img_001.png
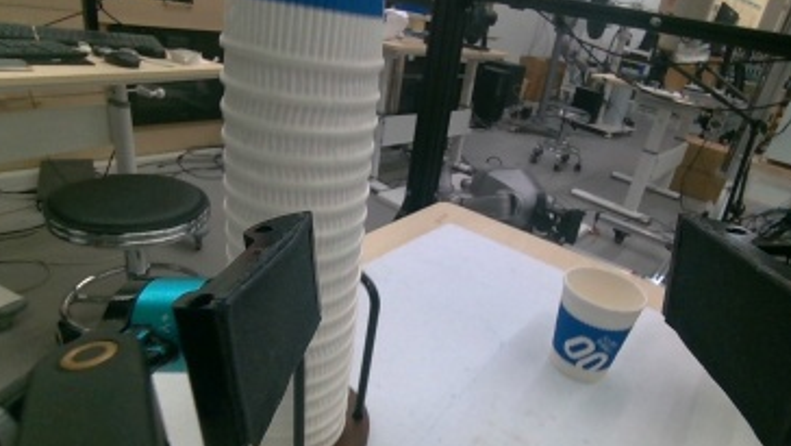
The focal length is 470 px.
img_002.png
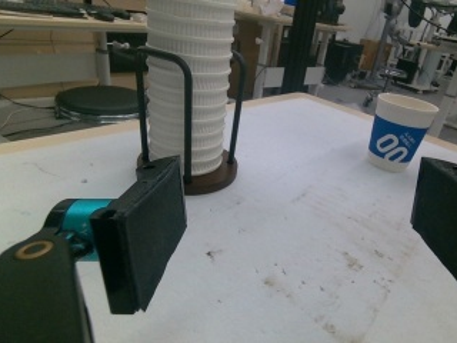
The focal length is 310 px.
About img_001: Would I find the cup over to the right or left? right
